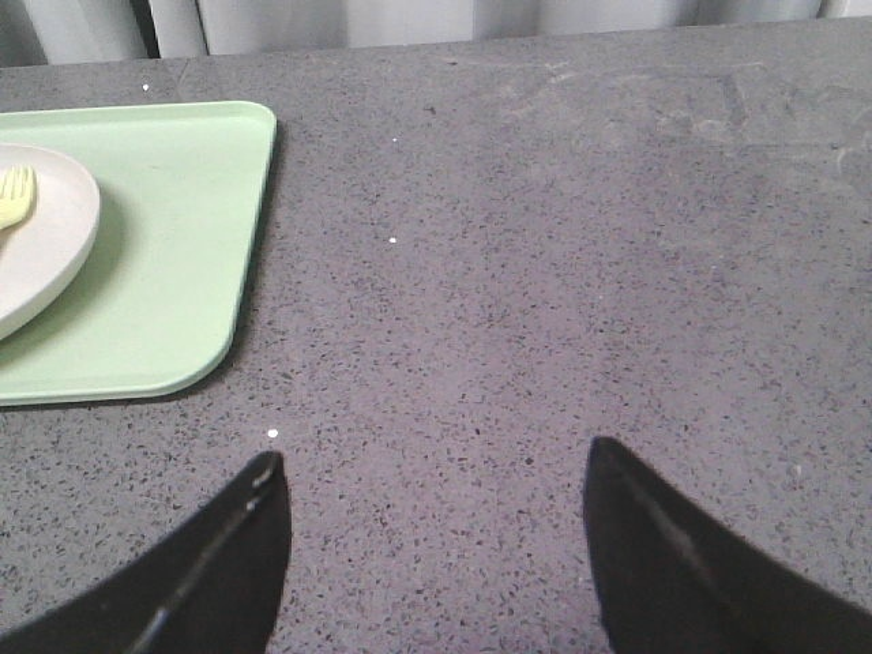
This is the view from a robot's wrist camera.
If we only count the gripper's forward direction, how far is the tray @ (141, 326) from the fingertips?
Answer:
0.231 m from the fingertips.
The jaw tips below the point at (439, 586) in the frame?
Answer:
No.
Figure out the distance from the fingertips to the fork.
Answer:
Around 0.430 m to the fork.
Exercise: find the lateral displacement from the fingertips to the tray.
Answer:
0.158 m left or so.
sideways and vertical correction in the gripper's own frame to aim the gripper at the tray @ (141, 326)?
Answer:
The gripper should go 0.158 m left and 0.061 m down.
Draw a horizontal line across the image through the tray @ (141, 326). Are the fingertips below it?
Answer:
Yes.
